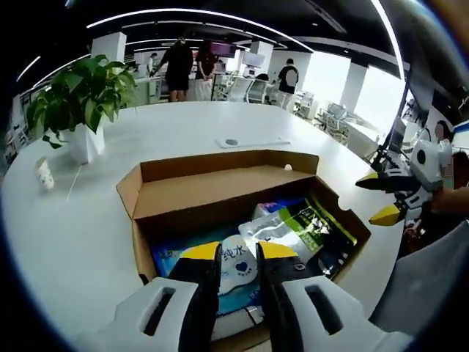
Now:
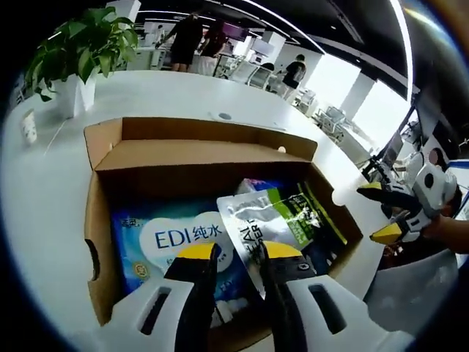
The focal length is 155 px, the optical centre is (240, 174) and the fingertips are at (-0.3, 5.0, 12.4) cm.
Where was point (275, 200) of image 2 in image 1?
[286, 217]
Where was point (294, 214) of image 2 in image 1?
[304, 227]
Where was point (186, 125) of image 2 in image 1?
[198, 160]
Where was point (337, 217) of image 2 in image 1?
[345, 221]
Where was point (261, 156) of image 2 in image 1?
[269, 180]
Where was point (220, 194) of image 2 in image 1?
[240, 221]
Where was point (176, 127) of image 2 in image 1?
[190, 164]
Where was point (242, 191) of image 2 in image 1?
[258, 215]
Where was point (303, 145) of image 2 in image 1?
[306, 161]
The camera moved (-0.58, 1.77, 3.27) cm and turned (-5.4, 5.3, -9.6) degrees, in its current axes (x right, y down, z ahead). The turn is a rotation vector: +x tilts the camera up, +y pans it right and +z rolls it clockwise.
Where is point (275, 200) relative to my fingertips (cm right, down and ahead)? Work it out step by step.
In image 1: (286, 217)
Lens distortion: too large to triangulate
Depth ≈ 16.8 cm
Right of the camera ≈ 4.0 cm
Down from the camera ≈ 2.9 cm
Offset = (right, down, depth) - fingertips = (4.0, 2.9, 16.8) - (-0.3, 5.0, 12.4) = (4.3, -2.1, 4.4) cm
Is that point where the fingertips would close? no
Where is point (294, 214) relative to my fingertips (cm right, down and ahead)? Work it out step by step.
In image 1: (304, 227)
Lens distortion: too large to triangulate
Depth ≈ 16.5 cm
Right of the camera ≈ 6.3 cm
Down from the camera ≈ 4.5 cm
Offset = (right, down, depth) - fingertips = (6.3, 4.5, 16.5) - (-0.3, 5.0, 12.4) = (6.6, -0.5, 4.1) cm
Is that point where the fingertips would close? no
